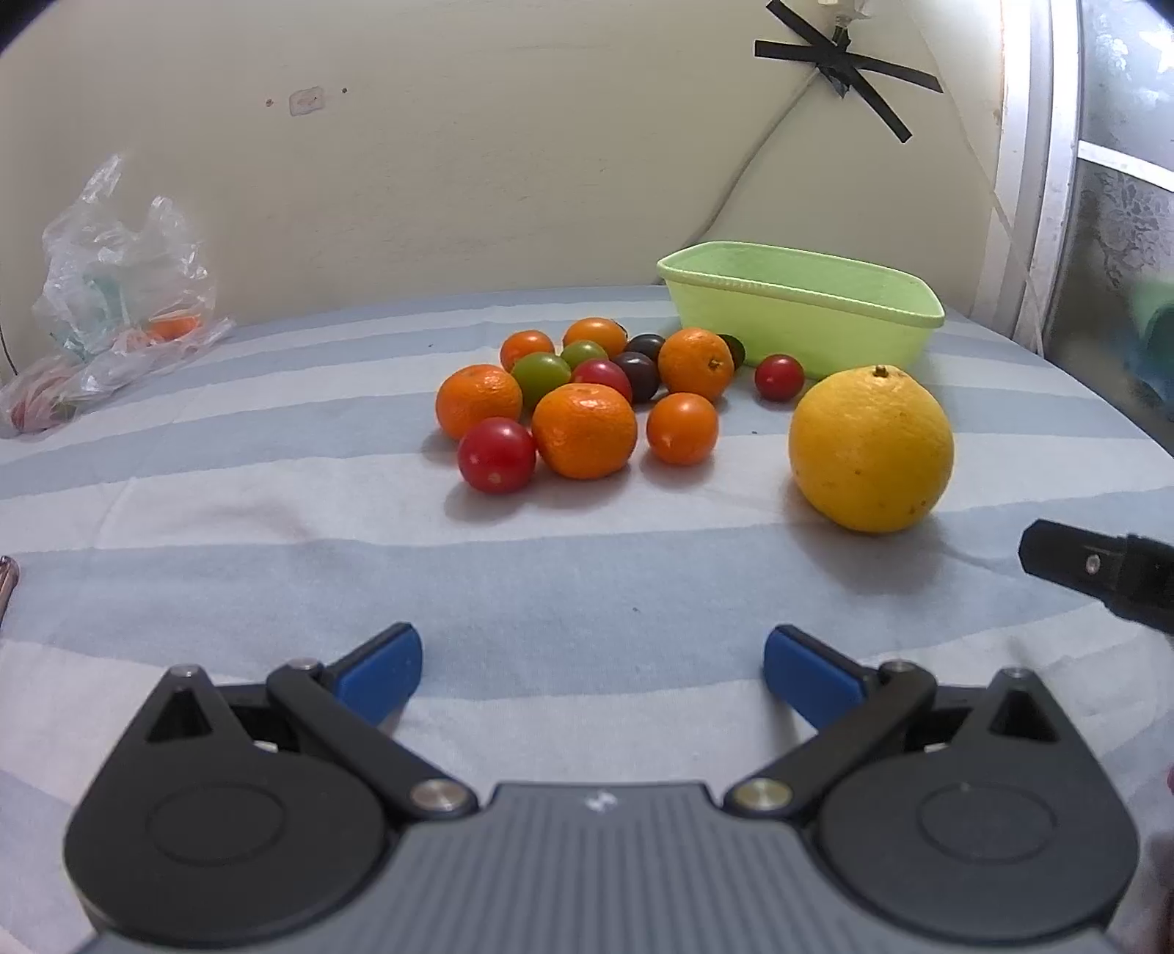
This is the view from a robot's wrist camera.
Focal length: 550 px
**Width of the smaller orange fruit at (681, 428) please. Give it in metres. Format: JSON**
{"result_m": 0.03}

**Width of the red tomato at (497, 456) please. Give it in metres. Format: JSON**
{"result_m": 0.03}

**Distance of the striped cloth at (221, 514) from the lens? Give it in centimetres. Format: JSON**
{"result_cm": 20}

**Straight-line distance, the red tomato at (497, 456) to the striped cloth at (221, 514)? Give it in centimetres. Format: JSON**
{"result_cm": 13}

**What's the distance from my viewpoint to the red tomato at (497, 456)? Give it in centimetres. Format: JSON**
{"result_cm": 20}

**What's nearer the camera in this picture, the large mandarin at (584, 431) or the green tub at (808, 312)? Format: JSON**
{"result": "large mandarin"}

